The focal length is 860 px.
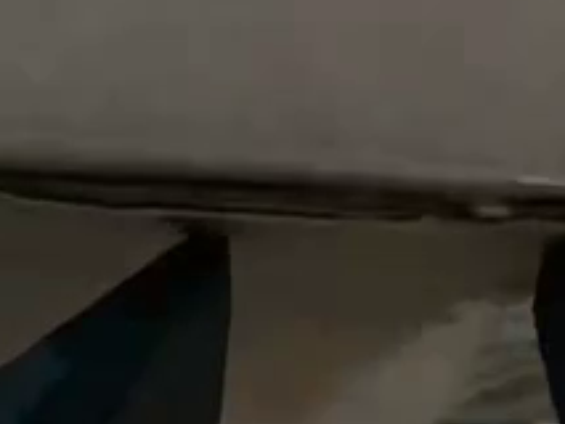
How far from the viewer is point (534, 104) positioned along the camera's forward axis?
0.326 ft

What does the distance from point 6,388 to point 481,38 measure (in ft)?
0.213

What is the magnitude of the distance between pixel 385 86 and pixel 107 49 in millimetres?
32

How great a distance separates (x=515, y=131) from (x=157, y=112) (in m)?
0.041

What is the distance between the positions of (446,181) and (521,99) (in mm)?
14

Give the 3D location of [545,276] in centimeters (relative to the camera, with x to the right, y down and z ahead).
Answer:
(3.1, 0.8, 10.3)

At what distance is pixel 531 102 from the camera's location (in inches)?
3.90

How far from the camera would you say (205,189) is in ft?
0.326

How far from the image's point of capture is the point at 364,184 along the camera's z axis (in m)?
0.097

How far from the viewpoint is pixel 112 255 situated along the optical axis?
12.4cm

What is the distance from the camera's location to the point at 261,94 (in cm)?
9.7

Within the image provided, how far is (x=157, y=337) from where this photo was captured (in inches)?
3.02

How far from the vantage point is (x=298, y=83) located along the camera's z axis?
0.097 metres

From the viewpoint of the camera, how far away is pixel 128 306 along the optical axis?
83 millimetres

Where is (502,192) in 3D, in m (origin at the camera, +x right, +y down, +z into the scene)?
(0.025, -0.002, 0.098)

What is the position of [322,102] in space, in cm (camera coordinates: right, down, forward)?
(0.5, -1.3, 9.7)

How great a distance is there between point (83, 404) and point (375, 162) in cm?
4.4

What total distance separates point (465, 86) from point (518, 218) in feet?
0.059
